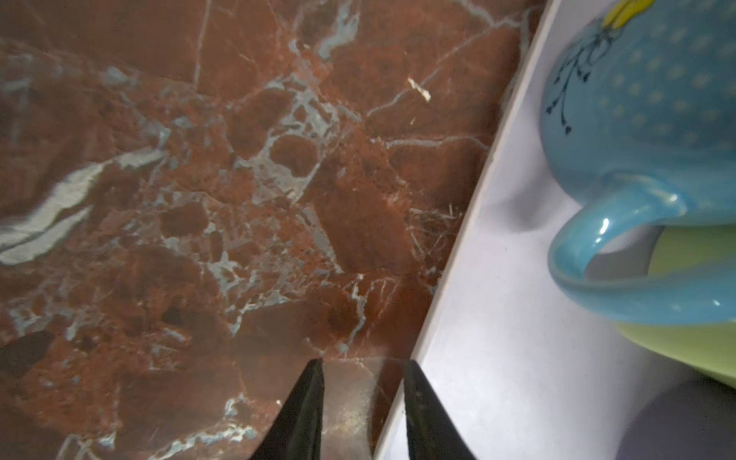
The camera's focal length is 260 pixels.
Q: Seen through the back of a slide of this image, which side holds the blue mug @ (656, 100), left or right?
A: left
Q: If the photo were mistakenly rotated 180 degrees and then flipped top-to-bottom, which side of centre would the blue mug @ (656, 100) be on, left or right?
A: left
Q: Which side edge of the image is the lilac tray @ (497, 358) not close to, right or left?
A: left
